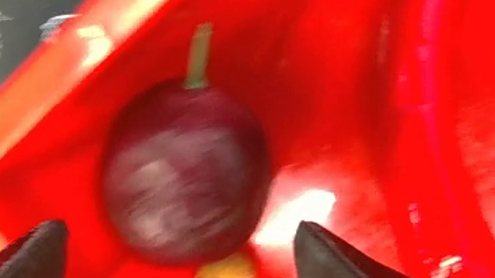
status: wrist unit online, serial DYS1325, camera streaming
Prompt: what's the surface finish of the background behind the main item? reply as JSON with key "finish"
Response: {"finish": "glossy"}

Prompt: Before I do anything, I need to know how wide the dark red fruit at (184,169) is.
Response: 0.052 meters

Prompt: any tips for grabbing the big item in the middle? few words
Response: Grip gently around its sides

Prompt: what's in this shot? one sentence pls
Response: A blurry close-up of a round, dark purplish-red object with a pale greenish stem on a shiny red surface, with dark gripper tips at the bottom corners and a bit of something yellow below it.

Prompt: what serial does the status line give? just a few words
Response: DYS1325

